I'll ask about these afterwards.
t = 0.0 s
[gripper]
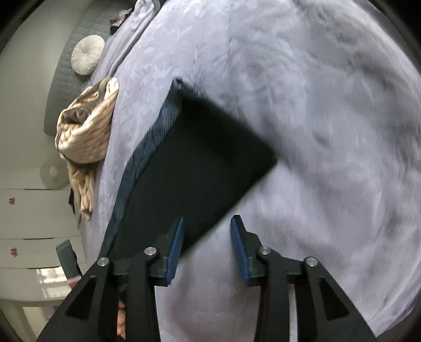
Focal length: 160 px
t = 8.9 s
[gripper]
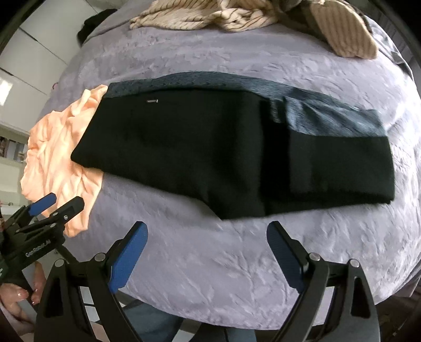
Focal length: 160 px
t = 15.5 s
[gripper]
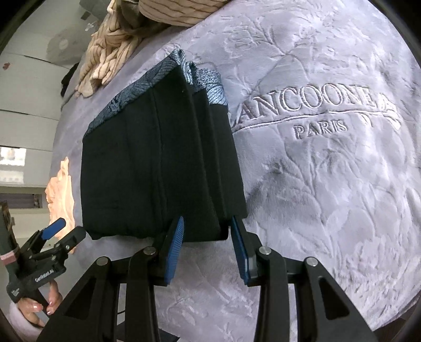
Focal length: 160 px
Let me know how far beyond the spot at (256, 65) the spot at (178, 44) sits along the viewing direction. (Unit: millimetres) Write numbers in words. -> sixty-one millimetres
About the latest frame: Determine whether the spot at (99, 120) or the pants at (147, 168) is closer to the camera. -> the pants at (147, 168)
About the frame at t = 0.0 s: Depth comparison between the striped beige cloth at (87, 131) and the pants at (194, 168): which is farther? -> the striped beige cloth
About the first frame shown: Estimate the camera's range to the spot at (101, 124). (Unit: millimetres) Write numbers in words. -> three hundred twenty millimetres
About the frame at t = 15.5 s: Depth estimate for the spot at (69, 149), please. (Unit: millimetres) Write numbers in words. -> four hundred fifty-one millimetres
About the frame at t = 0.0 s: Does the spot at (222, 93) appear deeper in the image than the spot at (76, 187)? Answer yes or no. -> no
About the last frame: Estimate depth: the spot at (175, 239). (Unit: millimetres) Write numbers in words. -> ninety-two millimetres
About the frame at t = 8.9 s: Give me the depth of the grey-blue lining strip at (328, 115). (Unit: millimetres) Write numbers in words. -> one hundred seventy-nine millimetres
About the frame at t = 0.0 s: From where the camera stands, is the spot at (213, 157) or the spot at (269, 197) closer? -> the spot at (269, 197)
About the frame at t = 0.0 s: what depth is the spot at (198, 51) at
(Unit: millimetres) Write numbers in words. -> one hundred fifty-seven millimetres
